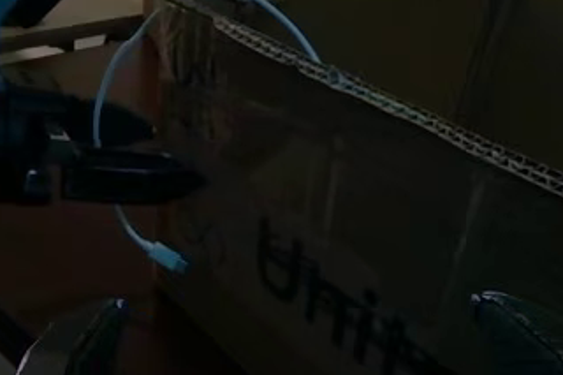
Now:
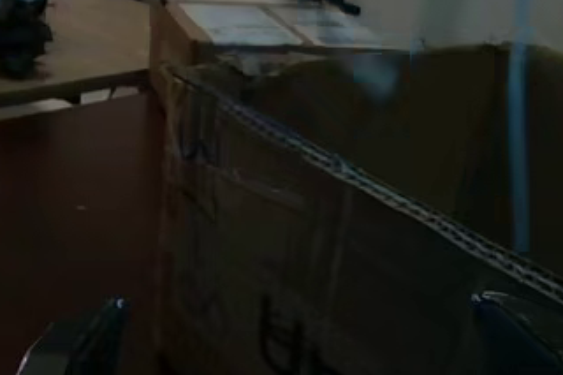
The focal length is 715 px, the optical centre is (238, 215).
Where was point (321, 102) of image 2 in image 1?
[316, 31]
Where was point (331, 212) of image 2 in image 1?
[328, 125]
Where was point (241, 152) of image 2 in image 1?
[237, 72]
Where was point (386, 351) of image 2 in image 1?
[384, 261]
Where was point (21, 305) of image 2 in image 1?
[21, 244]
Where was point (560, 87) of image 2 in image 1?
[557, 15]
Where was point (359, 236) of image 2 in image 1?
[356, 148]
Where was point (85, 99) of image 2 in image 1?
[79, 45]
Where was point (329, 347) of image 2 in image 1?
[328, 263]
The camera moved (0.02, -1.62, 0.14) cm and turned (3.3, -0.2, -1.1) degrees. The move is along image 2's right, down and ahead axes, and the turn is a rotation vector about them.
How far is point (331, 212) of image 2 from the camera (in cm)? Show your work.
In image 1: (328, 125)
Lens distortion: small
Without the rotation = (328, 125) rotated by (-3.3, 0.2, 1.1) degrees = (331, 168)
Shift in y = 168 − 212 = -44 px
Pixels from centre = 168 − 215 = -47 px
Depth = (focal length × move down − pixels from centre × move ahead) / shift = (715 × (-1.62) − (-47) × 0.14) / (-44) = (-1158.3 − (-6.58)) / (-44) = -1151.72 / (-44) = 26.2 cm
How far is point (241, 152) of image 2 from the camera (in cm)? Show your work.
In image 1: (237, 72)
Lens distortion: small
Without the rotation = (237, 72) rotated by (-3.3, 0.2, 1.1) degrees = (242, 114)
Shift in y = 114 − 152 = -38 px
Pixels from centre = 114 − 215 = -101 px
Depth = (focal length × move down − pixels from centre × move ahead) / shift = (715 × (-1.62) − (-101) × 0.14) / (-38) = (-1158.3 − (-14.14)) / (-38) = -1144.16 / (-38) = 30.1 cm
